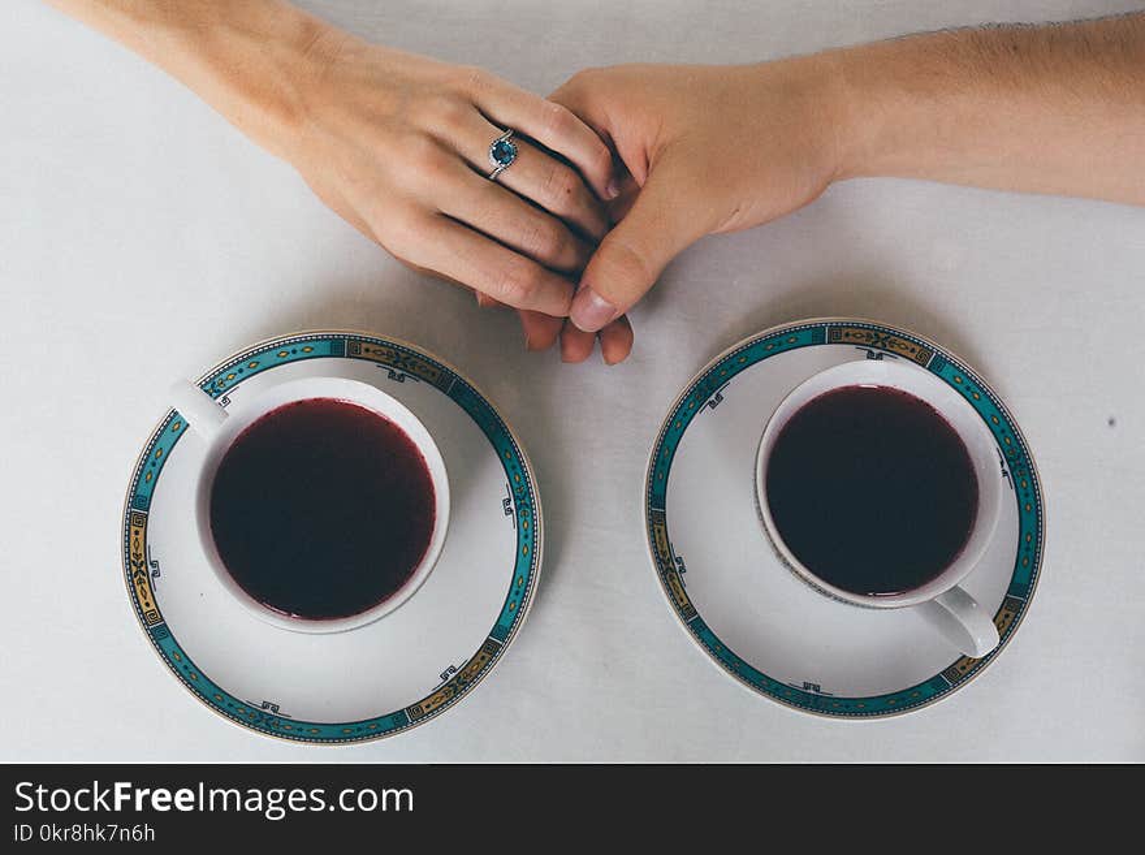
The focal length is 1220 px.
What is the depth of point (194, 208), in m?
0.486
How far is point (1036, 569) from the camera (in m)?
0.456
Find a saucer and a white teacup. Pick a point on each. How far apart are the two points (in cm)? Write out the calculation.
Saucer: at (376, 651), depth ≈ 45.8 cm
White teacup: at (986, 471), depth ≈ 42.2 cm
Gap in the image plane ≈ 22.7 cm
Depth gap = 45.8 − 42.2 = 3.6 cm
Distance = √(gap in the image plane² + depth gap²) = √(22.7² + 3.6²) = 23.0 cm
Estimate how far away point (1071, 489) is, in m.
0.474
